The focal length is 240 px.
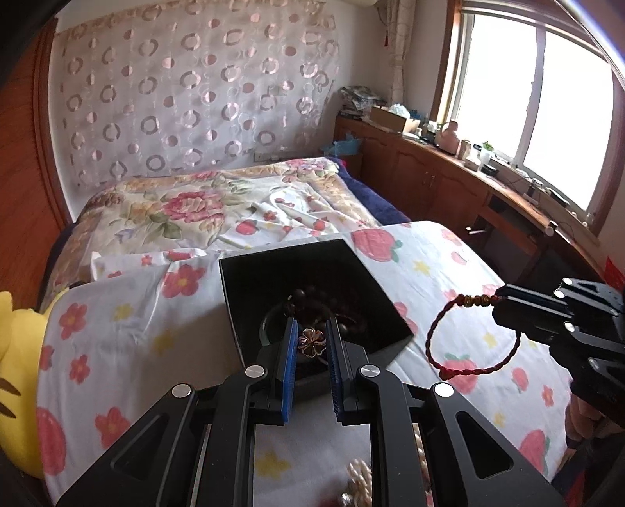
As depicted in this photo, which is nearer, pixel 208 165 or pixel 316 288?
pixel 316 288

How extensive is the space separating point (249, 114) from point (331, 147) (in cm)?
71.0

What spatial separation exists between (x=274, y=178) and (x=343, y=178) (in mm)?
355

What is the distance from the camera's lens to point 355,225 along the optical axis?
0.79 metres

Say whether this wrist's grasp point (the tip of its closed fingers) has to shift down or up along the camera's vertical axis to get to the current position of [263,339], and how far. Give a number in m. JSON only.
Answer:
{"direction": "down", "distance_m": 0.031}

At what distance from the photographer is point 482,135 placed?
126.0 centimetres

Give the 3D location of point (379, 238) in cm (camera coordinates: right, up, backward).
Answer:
(10.3, 4.1, -35.8)

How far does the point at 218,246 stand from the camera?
0.71 metres

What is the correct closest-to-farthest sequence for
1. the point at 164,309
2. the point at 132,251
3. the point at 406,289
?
the point at 164,309
the point at 406,289
the point at 132,251

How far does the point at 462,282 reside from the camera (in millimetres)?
309

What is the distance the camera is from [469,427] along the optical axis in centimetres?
4.8

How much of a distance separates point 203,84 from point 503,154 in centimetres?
220.0

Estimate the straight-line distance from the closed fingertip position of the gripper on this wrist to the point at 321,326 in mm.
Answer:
71

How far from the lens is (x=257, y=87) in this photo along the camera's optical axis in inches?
57.07

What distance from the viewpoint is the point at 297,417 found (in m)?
0.17

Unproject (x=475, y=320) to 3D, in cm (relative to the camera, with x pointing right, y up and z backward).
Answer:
(21.6, -7.3, -25.7)

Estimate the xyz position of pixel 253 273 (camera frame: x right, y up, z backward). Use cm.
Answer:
(-5.5, -0.7, -22.0)

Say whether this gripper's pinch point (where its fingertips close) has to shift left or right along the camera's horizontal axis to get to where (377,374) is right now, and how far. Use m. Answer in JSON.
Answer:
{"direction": "right", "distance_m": 0.023}

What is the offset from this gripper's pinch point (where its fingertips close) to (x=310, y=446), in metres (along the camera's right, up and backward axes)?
(-0.001, -0.105, -0.016)

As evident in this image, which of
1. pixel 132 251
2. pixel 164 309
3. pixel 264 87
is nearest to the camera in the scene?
pixel 164 309

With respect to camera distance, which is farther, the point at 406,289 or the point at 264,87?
the point at 264,87

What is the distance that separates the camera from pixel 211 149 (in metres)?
1.65

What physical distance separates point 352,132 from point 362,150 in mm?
211

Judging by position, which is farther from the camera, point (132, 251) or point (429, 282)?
point (132, 251)

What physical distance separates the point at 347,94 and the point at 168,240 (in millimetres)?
1923

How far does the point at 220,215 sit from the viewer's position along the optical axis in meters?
0.85

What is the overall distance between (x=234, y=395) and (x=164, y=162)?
2024mm
